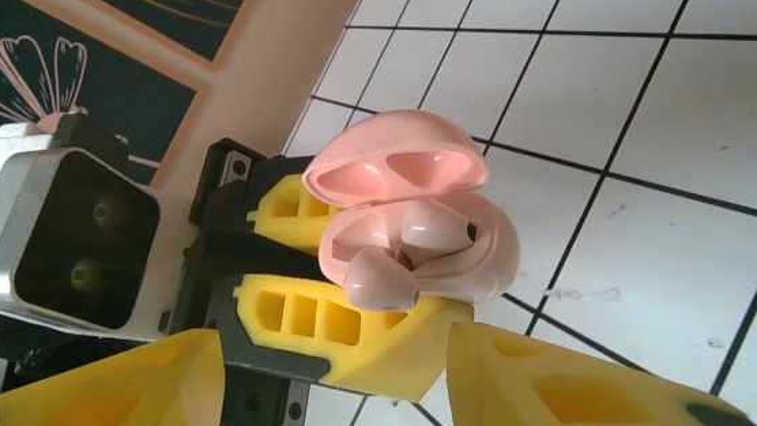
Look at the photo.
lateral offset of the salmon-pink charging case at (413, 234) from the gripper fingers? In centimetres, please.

right: 1.8

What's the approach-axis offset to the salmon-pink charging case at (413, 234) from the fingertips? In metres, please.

0.032

